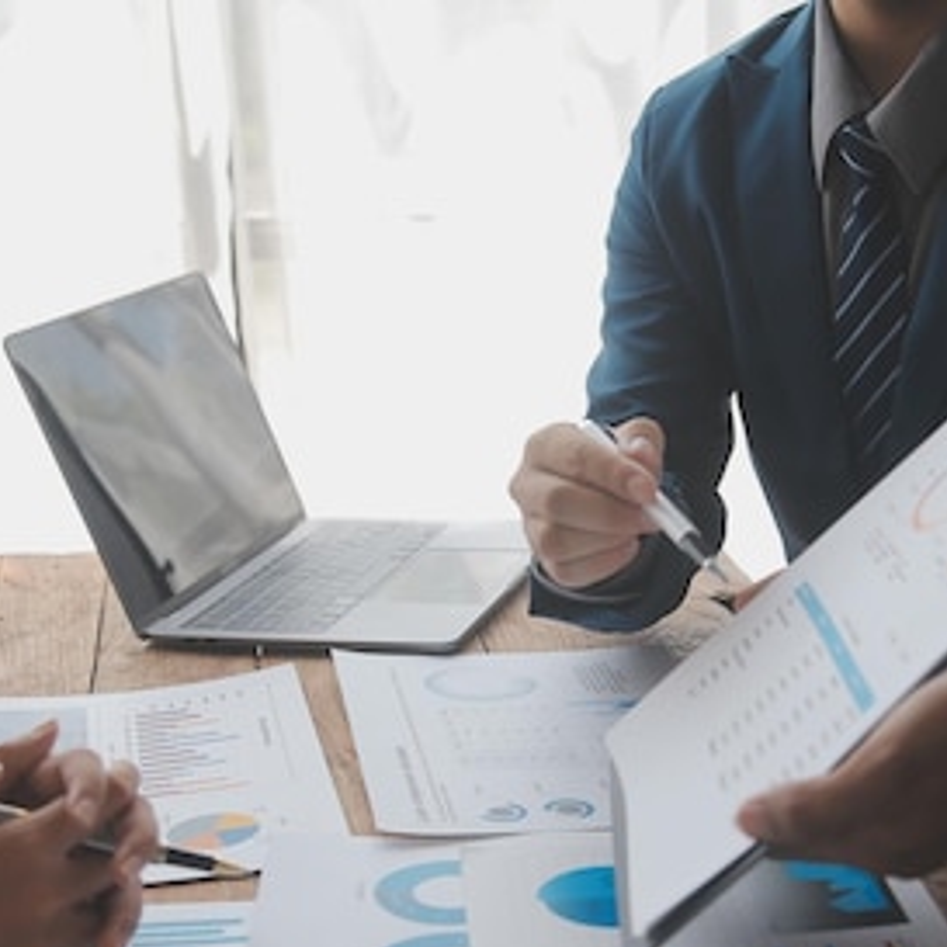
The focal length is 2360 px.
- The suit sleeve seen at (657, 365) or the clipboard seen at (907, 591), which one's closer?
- the clipboard
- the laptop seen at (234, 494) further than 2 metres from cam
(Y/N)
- N
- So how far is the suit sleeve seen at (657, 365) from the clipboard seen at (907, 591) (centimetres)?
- 54.6 centimetres
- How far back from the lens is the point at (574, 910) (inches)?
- 35.9 inches
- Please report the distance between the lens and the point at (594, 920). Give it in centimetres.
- 90.4 centimetres
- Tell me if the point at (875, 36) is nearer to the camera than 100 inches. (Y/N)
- Y
